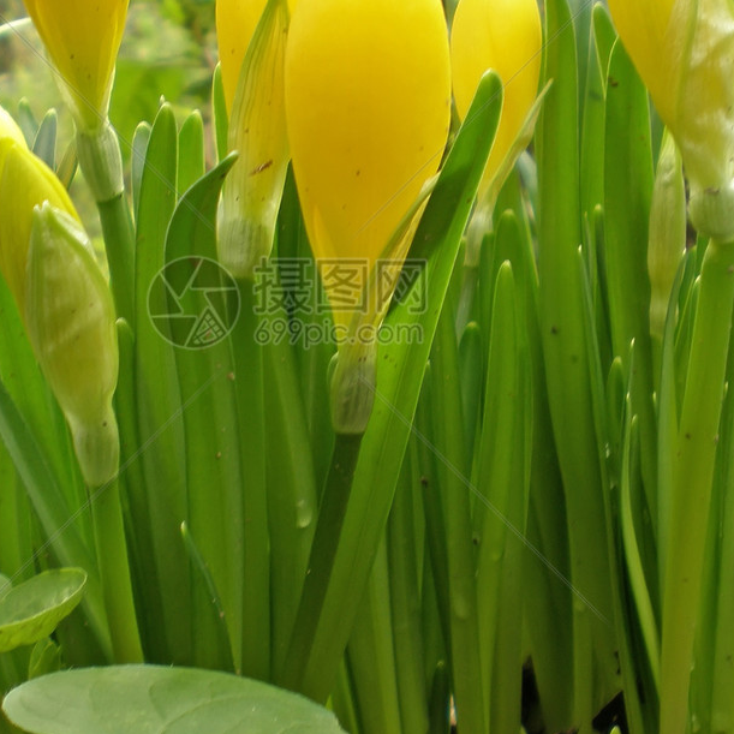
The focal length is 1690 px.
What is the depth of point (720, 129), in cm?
20.0
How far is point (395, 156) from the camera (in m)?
0.193
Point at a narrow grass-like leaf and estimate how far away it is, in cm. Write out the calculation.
Pixel: (389, 417)
Edge pixels: (306, 693), (493, 75)
Span in pixels = sqrt((493 - 306)^2 + (693 - 75)^2) = 646 px
Physical span: about 8.2 cm
Depth = focal length * physical span / span in pixels = 1690 * 8.2 / 646 = 21.5 cm
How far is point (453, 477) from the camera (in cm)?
23.0
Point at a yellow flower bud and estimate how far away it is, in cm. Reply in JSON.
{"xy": [363, 132], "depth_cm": 19.0}
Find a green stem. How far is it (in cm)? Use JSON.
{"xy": [690, 524], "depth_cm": 21.1}
